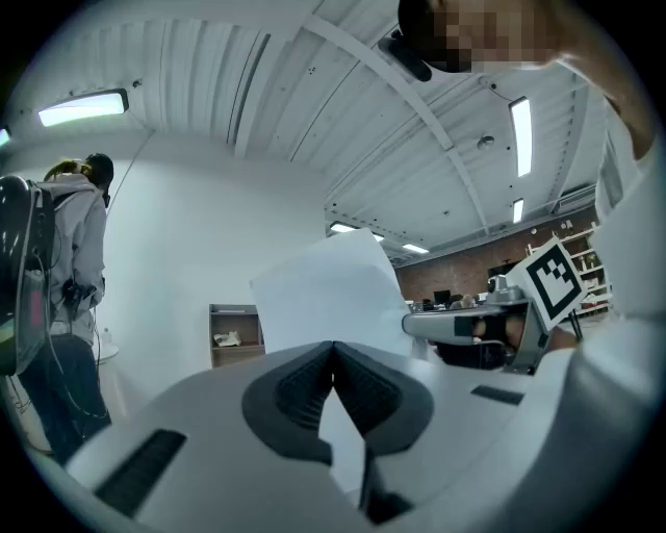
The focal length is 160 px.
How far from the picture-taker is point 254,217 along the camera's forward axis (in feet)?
3.947

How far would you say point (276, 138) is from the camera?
1281 millimetres

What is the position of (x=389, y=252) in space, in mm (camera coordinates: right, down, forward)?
(1740, -433, 4623)

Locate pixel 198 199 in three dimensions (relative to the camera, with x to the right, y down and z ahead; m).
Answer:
(-1.050, -0.527, 0.953)

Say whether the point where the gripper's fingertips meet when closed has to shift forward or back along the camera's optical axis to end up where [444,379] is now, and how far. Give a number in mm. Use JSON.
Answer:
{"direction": "back", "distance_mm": 61}

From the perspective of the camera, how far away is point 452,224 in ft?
10.225

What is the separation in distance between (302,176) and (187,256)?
1367 millimetres

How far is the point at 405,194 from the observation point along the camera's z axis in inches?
87.62

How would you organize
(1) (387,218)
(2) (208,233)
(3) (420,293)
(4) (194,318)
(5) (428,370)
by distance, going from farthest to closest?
(3) (420,293)
(1) (387,218)
(2) (208,233)
(4) (194,318)
(5) (428,370)

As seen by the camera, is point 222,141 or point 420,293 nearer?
point 222,141

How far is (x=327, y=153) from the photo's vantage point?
152.3 centimetres

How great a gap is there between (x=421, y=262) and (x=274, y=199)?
5.175 metres

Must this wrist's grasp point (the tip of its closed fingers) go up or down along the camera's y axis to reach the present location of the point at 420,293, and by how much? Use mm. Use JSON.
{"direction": "down", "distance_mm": 856}

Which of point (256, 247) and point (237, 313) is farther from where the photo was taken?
point (256, 247)

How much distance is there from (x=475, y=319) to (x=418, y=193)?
2.702m

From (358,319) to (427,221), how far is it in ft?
11.934

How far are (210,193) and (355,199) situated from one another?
1.947m

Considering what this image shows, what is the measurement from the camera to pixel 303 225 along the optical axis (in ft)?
4.795

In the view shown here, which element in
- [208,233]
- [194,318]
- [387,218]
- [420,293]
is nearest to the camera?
[194,318]

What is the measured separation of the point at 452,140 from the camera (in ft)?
3.521

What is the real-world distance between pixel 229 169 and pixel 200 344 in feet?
4.709

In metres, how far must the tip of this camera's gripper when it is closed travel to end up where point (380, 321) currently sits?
0.083

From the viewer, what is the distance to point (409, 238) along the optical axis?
3.942m

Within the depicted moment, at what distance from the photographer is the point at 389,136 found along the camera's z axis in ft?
4.292

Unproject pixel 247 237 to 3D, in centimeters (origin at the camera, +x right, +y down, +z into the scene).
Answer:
(-67.2, -22.6, 113.8)

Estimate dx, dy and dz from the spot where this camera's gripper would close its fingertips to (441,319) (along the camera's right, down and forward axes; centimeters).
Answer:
(10.0, -0.1, 2.3)
